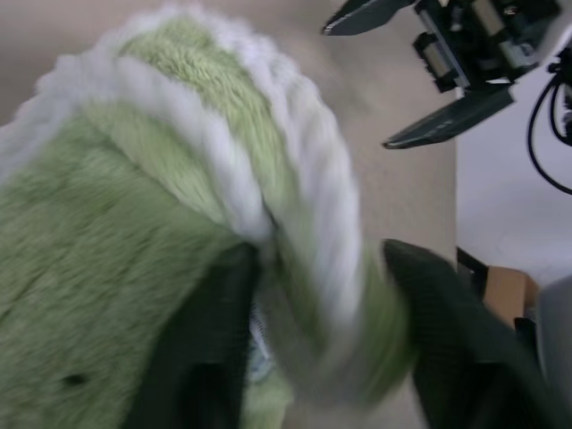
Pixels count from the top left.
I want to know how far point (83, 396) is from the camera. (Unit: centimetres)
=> About 7.3 centimetres
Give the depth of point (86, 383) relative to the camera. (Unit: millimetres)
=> About 74 millimetres
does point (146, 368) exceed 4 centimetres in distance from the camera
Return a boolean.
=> True
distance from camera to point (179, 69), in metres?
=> About 0.085 metres
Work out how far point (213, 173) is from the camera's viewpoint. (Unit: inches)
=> About 3.5 inches
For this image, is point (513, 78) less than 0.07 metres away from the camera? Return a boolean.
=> False
